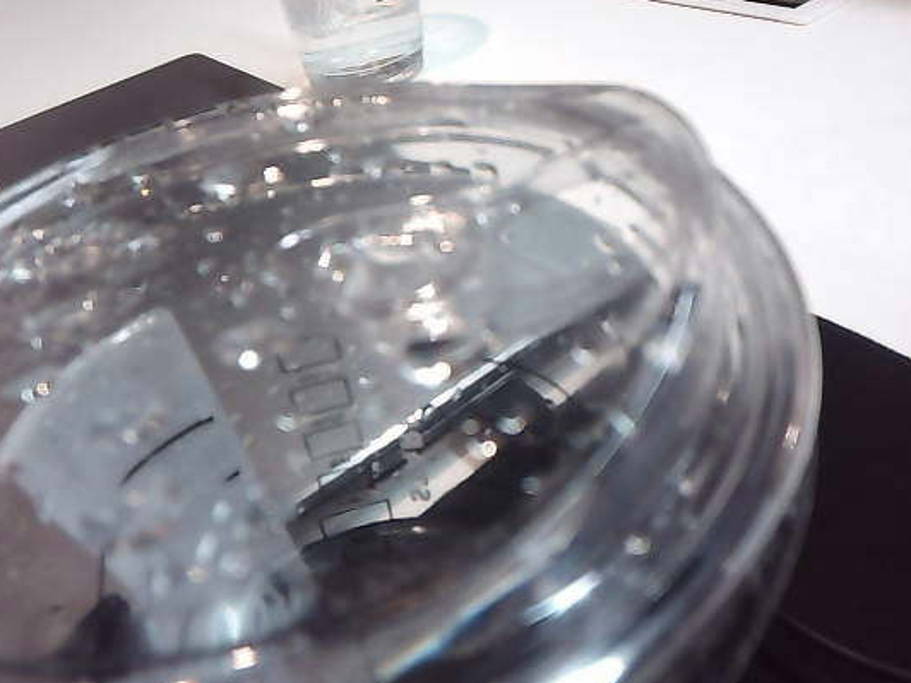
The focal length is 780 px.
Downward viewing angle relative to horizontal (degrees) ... 40
